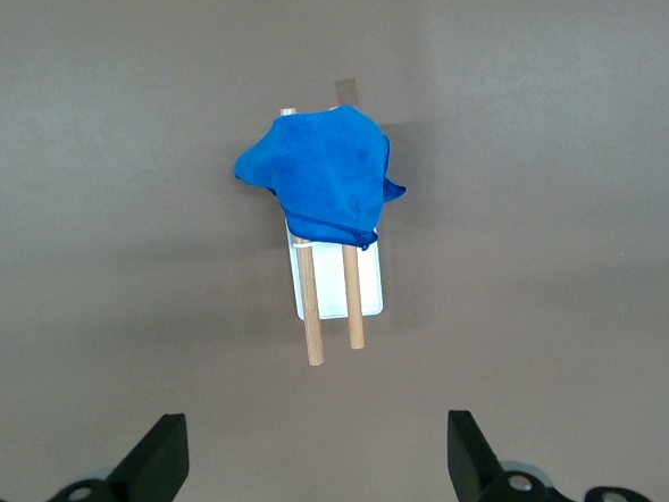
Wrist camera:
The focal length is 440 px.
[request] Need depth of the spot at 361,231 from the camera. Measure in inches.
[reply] Depth: 16.1 inches.
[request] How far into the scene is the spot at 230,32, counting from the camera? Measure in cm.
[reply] 49.0 centimetres.
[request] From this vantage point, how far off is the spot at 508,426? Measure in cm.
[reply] Estimated at 57.2 centimetres.
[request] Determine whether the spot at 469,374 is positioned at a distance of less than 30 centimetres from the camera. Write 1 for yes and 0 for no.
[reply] 0
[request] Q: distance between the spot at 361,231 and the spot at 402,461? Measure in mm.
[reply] Close to 358 millimetres.
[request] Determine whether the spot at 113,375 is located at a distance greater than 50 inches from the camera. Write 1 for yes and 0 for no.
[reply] 0
